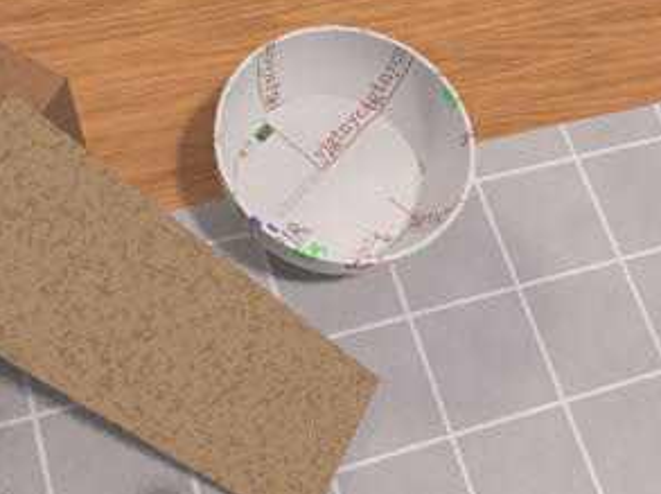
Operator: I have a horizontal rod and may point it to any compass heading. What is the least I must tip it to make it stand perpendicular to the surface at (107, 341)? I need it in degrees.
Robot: 61 degrees.
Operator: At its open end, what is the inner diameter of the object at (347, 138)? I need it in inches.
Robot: 3.5 in.
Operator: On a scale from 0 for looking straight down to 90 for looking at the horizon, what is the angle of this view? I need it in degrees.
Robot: 24 degrees.
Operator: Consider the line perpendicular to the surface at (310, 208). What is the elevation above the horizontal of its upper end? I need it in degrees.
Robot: 90 degrees.
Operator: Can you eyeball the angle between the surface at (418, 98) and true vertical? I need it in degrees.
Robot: 14 degrees.
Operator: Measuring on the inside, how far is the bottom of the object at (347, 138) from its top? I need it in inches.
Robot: 1.1 in.
